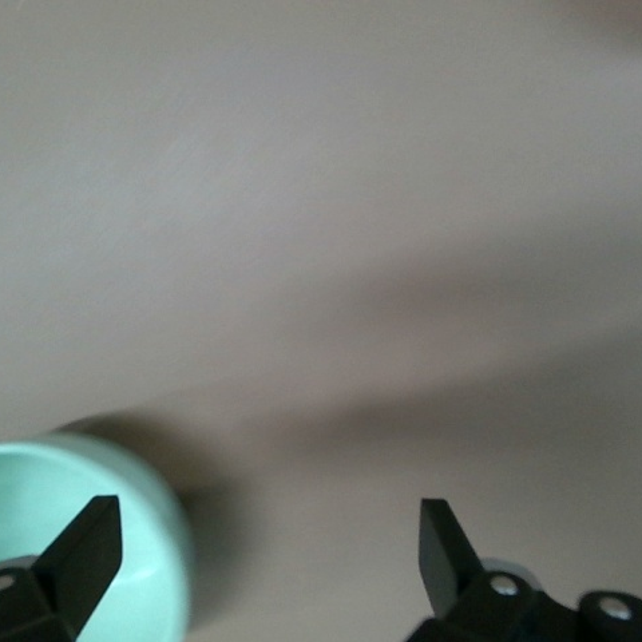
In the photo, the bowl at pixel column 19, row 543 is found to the left of the gripper.
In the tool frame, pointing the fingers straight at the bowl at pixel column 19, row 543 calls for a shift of 139 mm left and 66 mm down.
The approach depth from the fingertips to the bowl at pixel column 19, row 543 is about 97 mm.
